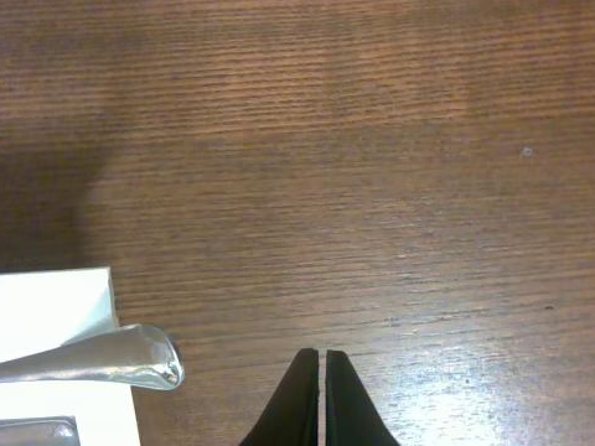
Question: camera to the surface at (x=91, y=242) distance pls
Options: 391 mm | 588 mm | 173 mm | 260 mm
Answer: 173 mm

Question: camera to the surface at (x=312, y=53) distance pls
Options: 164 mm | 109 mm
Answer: 164 mm

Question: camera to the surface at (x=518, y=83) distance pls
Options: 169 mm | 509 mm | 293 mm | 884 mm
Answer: 169 mm

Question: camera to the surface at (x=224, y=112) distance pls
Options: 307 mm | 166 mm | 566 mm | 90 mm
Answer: 166 mm

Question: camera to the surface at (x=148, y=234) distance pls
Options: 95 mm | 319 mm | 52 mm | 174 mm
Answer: 174 mm

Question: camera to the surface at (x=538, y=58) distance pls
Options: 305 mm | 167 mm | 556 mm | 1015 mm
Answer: 167 mm

